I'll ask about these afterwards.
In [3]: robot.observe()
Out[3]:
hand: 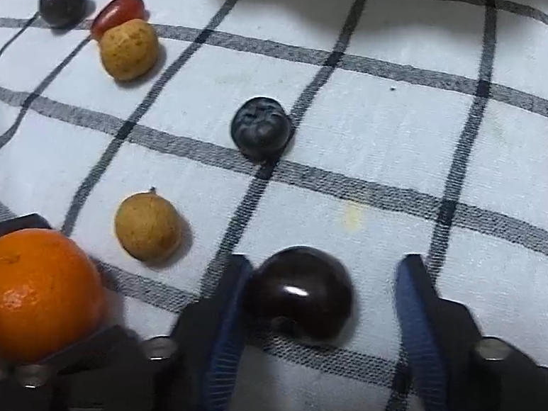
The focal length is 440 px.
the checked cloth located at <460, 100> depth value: 15.6 centimeters
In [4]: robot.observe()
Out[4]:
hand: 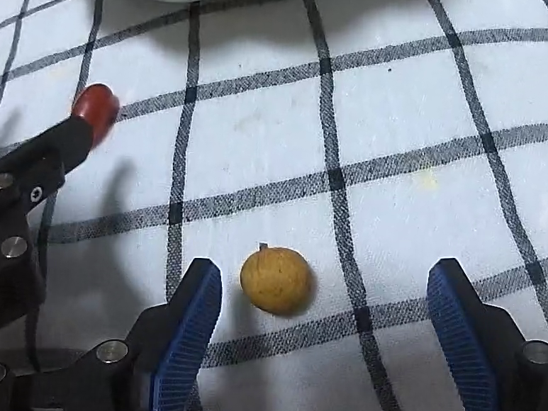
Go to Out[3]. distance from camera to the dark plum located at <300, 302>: 10.5 centimeters
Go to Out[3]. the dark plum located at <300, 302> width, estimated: 2.8 centimeters
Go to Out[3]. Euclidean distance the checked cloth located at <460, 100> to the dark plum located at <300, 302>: 9.5 centimeters
